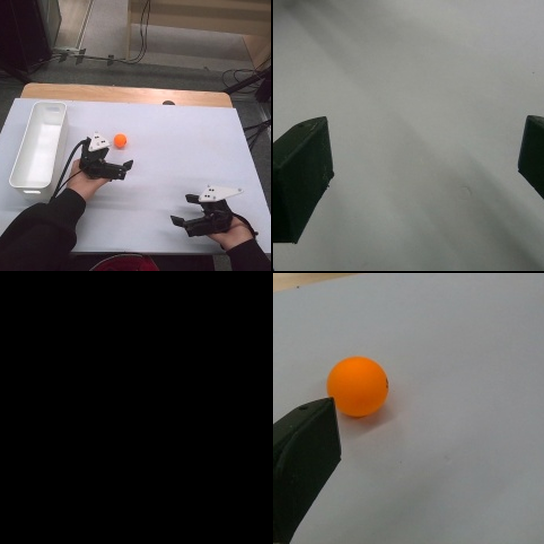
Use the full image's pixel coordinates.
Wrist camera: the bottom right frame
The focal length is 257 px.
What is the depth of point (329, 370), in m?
0.210
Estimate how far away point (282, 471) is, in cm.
6.2
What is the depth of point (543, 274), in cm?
38.3
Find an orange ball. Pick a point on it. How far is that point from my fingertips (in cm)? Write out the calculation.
Where the fingertips would meet: pixel (461, 407), depth: about 11.2 cm
Orange ball: pixel (357, 386), depth: about 16.1 cm
Forward = object depth - fingertip depth = 16.1 - 11.2 = 4.9 cm
Right of the fingertips: about -6.1 cm
Down from the fingertips: about -1.2 cm
Straight-line distance = sqrt(forward^2 + right^2 + down^2) = sqrt(4.9^2 + (-6.1)^2 + (-1.2)^2) = 7.9 cm
